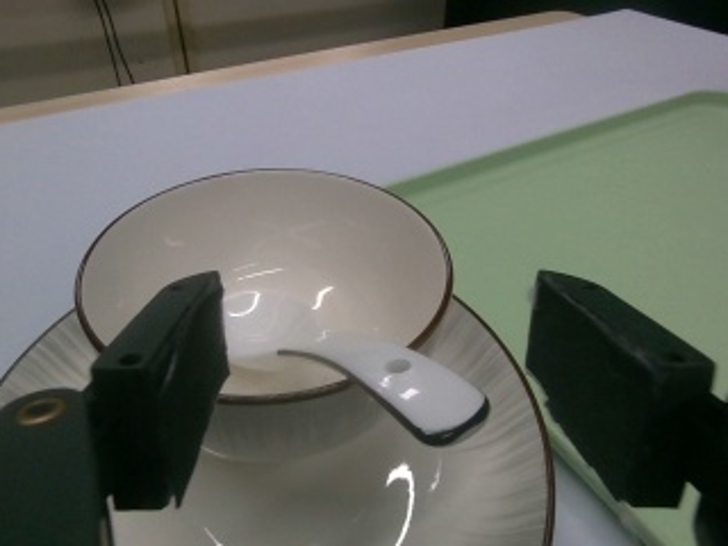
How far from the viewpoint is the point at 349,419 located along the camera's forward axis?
0.418 ft

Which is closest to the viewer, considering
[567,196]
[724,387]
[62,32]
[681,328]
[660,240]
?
[724,387]

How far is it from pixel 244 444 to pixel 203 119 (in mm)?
328

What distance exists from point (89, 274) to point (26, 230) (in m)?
0.174

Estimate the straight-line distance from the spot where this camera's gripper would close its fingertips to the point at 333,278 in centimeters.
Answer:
8.4

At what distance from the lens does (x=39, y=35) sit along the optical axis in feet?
3.806

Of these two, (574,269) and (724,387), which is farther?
(574,269)

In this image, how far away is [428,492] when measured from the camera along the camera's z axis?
169mm

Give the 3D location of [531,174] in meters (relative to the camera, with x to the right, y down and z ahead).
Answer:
(0.112, -0.067, 0.340)

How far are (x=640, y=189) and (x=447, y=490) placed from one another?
0.257m

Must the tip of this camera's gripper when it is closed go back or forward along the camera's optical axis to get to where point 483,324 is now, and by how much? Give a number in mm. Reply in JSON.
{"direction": "forward", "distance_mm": 75}

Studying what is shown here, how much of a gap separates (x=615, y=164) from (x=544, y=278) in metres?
0.304

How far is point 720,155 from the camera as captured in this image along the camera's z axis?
0.372 meters

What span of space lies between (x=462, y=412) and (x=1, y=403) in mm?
151

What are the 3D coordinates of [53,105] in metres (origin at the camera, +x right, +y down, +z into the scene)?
(-0.301, -0.162, 0.455)

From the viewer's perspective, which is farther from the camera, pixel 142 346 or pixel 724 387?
pixel 724 387

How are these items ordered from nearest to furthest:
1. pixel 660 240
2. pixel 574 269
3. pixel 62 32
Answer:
pixel 574 269 → pixel 660 240 → pixel 62 32

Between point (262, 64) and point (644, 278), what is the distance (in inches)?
17.57

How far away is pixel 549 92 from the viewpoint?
45.5 centimetres

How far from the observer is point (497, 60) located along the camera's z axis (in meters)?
0.512

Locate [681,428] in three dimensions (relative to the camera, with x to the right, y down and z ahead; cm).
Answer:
(4.4, 2.2, 7.2)

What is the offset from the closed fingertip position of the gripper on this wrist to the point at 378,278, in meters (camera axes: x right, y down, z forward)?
(0.004, -0.005, 0.072)

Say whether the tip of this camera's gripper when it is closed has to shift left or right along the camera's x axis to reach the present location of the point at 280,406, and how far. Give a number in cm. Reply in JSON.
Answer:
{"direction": "left", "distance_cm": 2.1}

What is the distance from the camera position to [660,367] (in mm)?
70

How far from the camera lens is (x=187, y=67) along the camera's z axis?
1.436m

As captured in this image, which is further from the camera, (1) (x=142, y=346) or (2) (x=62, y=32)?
(2) (x=62, y=32)

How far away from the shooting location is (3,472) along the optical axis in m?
0.051
